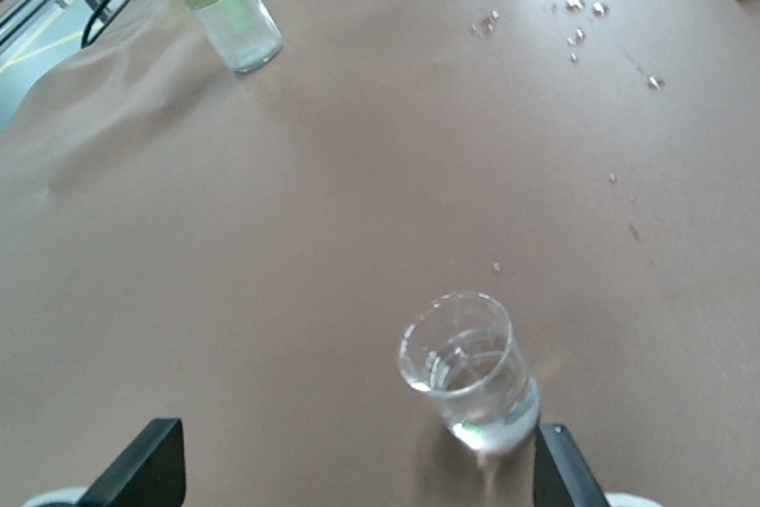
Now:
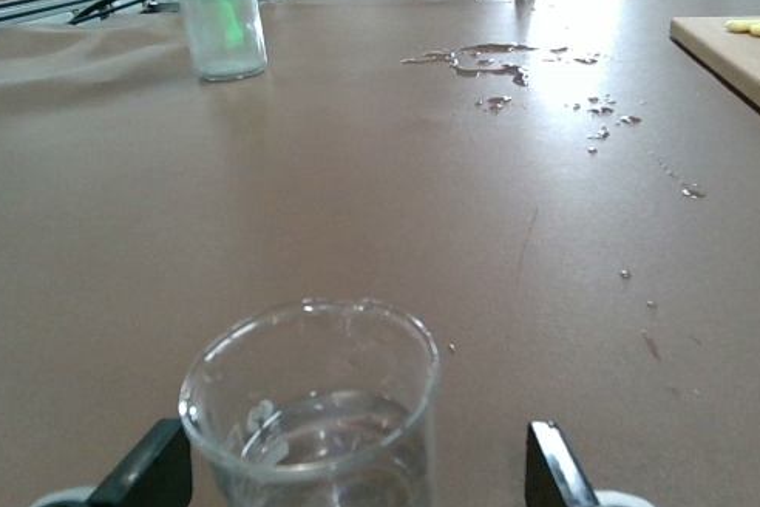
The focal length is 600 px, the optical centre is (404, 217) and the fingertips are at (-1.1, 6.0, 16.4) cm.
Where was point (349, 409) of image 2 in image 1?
[469, 337]
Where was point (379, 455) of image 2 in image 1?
[498, 369]
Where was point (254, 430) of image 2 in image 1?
[431, 367]
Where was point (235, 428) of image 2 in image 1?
[423, 371]
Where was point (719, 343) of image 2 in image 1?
[678, 218]
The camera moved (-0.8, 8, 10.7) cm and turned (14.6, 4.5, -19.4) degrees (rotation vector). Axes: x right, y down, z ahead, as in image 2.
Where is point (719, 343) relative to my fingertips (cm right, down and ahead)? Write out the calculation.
Same point in image 1: (678, 218)
Lens distortion: small
Corrected for the turn = (678, 218) rotated by (-14.6, -4.5, 19.4) degrees = (594, 456)
Disparity in x = 594 − 719 = -125 px
Pixels from centre = 594 − 404 = 190 px
Depth = (focal length × move right − pixels from centre × move ahead) ÷ disparity = (600 × (-0.8) − 190 × 10.7) ÷ (-125) = (-480 − 2033) ÷ (-125) = -2513 ÷ (-125) = 20.1 cm
Right of the camera ≈ 10.7 cm
Down from the camera ≈ 4.3 cm
Offset = (right, down, depth) − fingertips = (10.7, 4.3, 20.1) − (-1.1, 6.0, 16.4) = (11.8, -1.7, 3.7) cm
Is that point where the fingertips would close? no
